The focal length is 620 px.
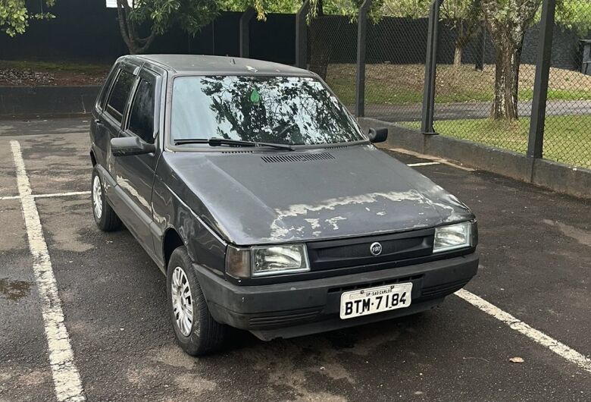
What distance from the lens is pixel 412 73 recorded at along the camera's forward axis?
14.6 metres

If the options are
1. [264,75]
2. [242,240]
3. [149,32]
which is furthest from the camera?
[149,32]

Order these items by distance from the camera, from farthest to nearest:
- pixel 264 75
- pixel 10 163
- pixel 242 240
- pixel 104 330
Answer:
1. pixel 10 163
2. pixel 264 75
3. pixel 104 330
4. pixel 242 240

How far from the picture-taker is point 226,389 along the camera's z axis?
10.9 ft

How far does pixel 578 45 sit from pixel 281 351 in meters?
11.5

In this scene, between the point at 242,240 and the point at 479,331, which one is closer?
the point at 242,240

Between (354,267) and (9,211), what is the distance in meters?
4.81

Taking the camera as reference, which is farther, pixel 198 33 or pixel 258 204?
pixel 198 33

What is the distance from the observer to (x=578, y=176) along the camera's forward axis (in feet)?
24.0

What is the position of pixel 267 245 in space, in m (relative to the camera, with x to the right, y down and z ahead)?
(-0.14, 0.22, 3.15)

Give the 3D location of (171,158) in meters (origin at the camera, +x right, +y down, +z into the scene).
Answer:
(-0.80, -0.27, 3.99)

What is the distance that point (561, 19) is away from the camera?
37.8 ft

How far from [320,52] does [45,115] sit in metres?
6.87

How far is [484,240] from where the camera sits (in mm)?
5820

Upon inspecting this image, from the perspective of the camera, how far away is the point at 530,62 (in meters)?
12.8

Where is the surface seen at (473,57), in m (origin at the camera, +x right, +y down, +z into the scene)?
(4.32, -3.49, 15.09)

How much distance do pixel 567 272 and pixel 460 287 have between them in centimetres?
187

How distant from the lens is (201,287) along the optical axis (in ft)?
11.1

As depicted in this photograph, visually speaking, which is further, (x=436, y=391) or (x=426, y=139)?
(x=426, y=139)

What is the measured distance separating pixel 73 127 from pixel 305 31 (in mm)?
5569

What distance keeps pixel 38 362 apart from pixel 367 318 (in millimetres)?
1912

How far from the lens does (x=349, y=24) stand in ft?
43.9

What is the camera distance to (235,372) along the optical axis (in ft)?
11.5
